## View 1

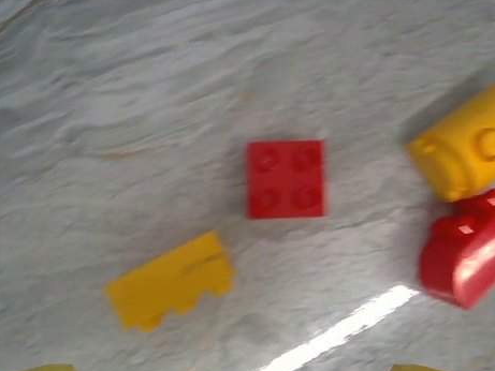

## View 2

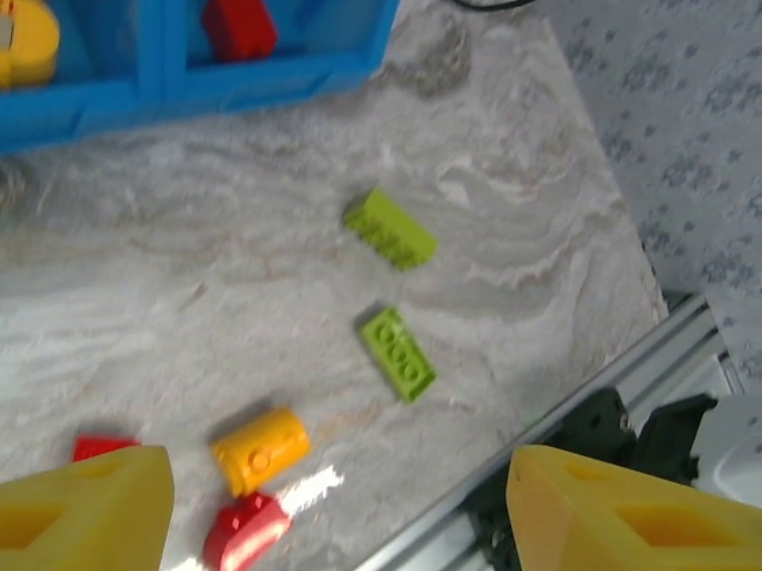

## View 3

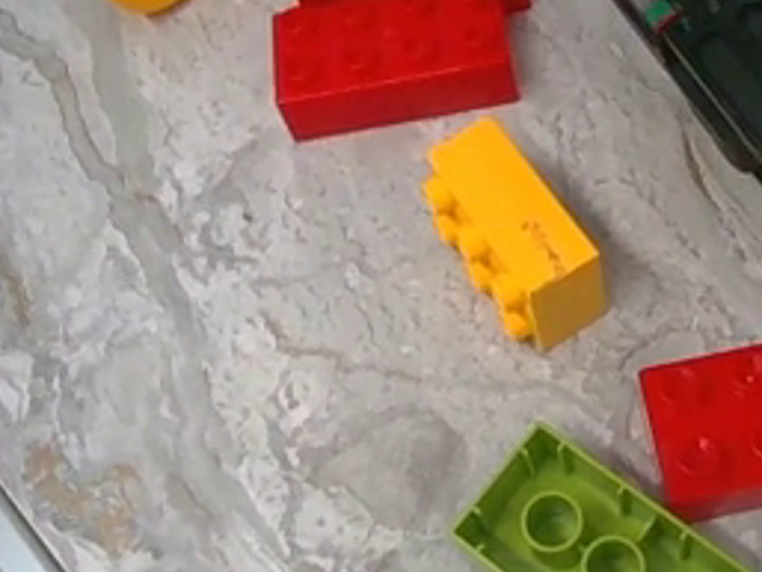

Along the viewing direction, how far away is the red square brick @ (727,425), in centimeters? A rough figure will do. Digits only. 25
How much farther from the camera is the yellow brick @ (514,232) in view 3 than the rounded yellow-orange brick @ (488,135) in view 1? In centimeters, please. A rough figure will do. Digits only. 11
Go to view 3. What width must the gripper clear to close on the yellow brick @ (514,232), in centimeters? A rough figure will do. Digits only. 3
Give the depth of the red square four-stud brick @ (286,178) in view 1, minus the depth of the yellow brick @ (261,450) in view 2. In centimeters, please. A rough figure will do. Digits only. -12
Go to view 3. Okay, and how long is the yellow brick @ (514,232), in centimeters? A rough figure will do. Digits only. 6
